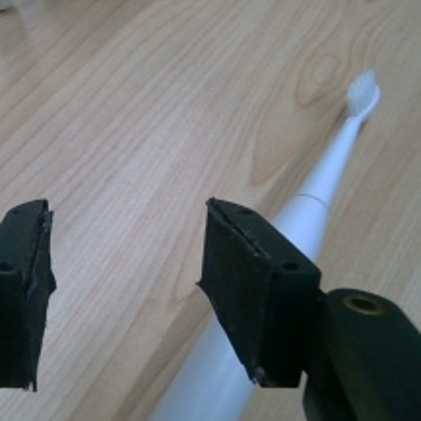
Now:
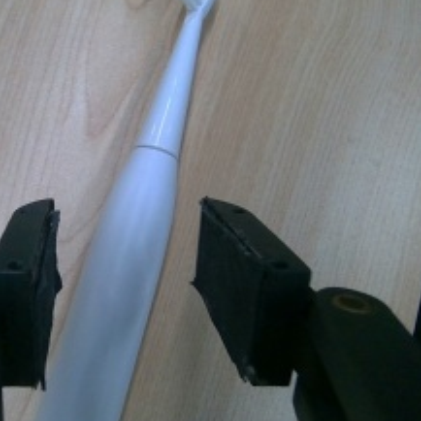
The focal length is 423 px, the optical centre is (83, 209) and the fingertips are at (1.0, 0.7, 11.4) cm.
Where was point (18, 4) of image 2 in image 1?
[213, 79]
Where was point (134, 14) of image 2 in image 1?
[300, 110]
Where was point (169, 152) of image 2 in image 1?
[325, 204]
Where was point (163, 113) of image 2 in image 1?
[322, 177]
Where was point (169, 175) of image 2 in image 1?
[321, 222]
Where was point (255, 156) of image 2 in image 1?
[383, 235]
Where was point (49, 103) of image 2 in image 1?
[224, 151]
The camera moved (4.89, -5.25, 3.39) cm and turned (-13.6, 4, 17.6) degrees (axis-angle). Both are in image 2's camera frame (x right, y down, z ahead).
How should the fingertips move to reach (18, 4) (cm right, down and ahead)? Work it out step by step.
Same point in image 1: (213, 79)
Lens distortion: small
Without the rotation = (213, 79) rotated by (13.6, -4, -17.6) degrees = (129, -71)
Disparity in x = 129 - 18 = 111 px
Pixels from centre = 129 - 83 = 46 px
Depth = (focal length * move right - pixels from centre * move ahead) / disparity = (423 * 4.89 - 46 * 3.39) / 111 = (2068.47 - 155.94) / 111 = 1912.53 / 111 = 17.2 cm
Right of the camera = (x - centre x) * depth / focal length = (18 - 83) * 17.2 / 423 = -2.6 cm
Down from the camera = (y - centre y) * depth / focal length = (4 - 209) * 17.2 / 423 = -8.3 cm
From the fingertips = (right, down, depth) - fingertips = (-2.6, -8.3, 17.2) - (1.0, 0.7, 11.4) = (-3.6, -9.0, 5.8) cm
Between the fingers? no
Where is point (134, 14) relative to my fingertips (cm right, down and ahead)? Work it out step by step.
Same point in image 1: (300, 110)
Lens distortion: small
Without the rotation = (300, 110) rotated by (13.6, -4, -17.6) degrees = (227, -62)
Disparity in x = 227 - 134 = 93 px
Pixels from centre = 227 - 83 = 144 px
Depth = (focal length * move right - pixels from centre * move ahead) / disparity = (423 * 4.89 - 144 * 3.39) / 93 = (2068.47 - 488.16) / 93 = 1580.31 / 93 = 17.0 cm
Right of the camera = (x - centre x) * depth / focal length = (134 - 83) * 17.0 / 423 = 2.0 cm
Down from the camera = (y - centre y) * depth / focal length = (14 - 209) * 17.0 / 423 = -7.8 cm
From the fingertips = (right, down, depth) - fingertips = (2.0, -7.8, 17.0) - (1.0, 0.7, 11.4) = (1.0, -8.5, 5.6) cm
Between the fingers? no
